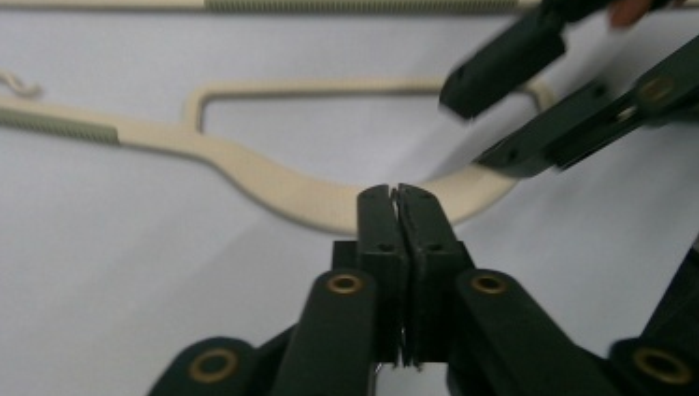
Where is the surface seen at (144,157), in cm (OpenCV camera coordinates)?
(-7.9, -1.6, 15.7)

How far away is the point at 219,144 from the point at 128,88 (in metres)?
0.052

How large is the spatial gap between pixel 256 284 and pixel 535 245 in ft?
0.333

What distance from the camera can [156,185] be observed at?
15.2 centimetres

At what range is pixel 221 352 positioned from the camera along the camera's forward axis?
0.198 ft

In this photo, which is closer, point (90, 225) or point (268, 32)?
point (90, 225)

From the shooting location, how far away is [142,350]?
0.128m

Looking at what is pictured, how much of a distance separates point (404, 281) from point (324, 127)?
10.0 centimetres

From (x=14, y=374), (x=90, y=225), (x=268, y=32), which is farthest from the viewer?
(x=268, y=32)

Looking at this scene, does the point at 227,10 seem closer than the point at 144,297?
No

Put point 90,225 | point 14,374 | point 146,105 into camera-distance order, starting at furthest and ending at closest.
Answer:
point 146,105, point 90,225, point 14,374

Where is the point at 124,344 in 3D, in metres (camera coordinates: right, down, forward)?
(-0.071, 0.046, 0.128)

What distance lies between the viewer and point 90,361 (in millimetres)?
126

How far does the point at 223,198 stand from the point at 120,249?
0.127 ft

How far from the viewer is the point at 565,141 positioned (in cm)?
12.2

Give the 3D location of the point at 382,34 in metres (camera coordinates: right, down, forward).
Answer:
(0.016, -0.078, 0.192)

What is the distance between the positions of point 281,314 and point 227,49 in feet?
0.397

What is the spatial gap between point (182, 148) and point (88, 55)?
0.070 m

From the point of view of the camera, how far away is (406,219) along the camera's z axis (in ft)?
0.304

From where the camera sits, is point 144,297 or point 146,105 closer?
point 144,297

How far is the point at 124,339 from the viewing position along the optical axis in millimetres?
129

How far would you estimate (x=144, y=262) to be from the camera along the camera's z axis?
0.140 metres

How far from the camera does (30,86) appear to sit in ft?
0.550
